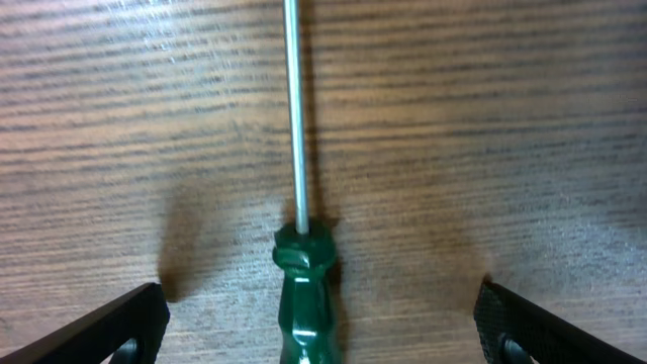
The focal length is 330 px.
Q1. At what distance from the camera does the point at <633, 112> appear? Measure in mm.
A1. 74 millimeters or so.

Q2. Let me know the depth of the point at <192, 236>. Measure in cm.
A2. Somewhere near 9.2 centimeters.

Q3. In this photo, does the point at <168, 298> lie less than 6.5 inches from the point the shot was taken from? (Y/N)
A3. Y

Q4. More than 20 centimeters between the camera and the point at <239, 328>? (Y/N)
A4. N

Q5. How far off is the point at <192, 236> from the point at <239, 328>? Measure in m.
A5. Estimated: 0.036 meters.

